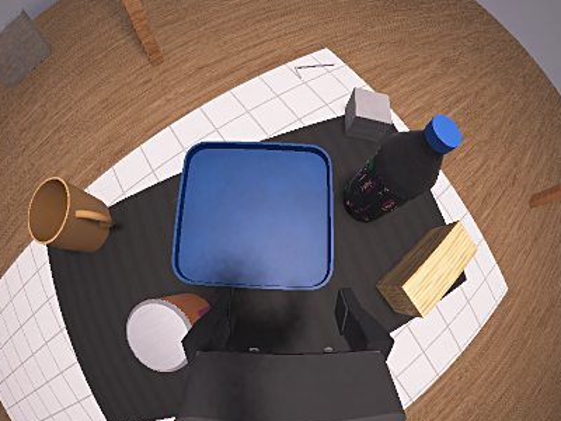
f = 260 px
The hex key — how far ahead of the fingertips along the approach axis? about 34.6 centimeters
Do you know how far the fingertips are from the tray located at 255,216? about 19.1 centimeters
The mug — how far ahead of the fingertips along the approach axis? about 9.8 centimeters
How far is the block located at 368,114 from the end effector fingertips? about 28.8 centimeters
